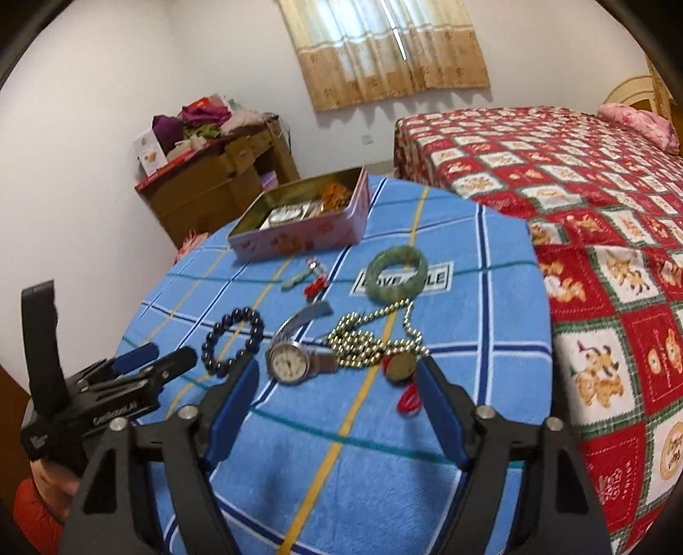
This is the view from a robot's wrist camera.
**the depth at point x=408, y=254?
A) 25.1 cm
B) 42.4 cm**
A)

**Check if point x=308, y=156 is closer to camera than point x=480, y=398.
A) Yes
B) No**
B)

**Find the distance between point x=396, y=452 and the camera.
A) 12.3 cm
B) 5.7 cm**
A)

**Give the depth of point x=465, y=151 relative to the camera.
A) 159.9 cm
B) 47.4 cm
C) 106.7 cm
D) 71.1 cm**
B)

